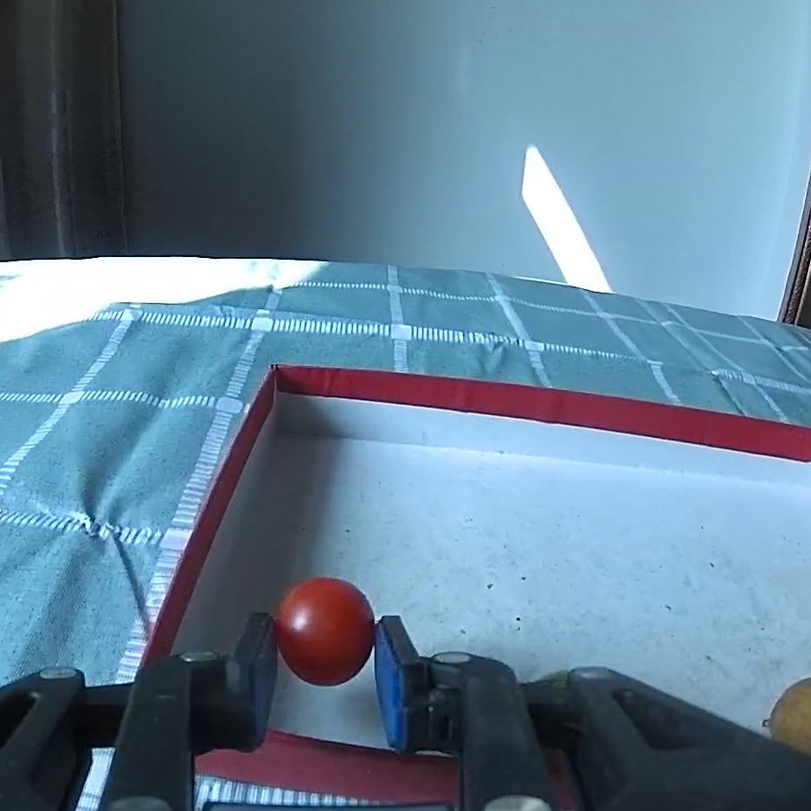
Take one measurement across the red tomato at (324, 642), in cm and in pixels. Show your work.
True span ~ 2.5 cm
Edge pixels: (324, 577), (324, 685)
Span in pixels = 685 - 577 = 108 px
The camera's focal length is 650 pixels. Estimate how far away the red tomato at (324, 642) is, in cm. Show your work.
Depth = focal length * true span / span in pixels = 650 * 2.5 / 108 = 15.0 cm
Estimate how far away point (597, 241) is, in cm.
93.3
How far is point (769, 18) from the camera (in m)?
0.619
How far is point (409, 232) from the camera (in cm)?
103.4
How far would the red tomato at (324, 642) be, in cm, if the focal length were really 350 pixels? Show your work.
Depth = focal length * true span / span in pixels = 350 * 2.5 / 108 = 8.1 cm
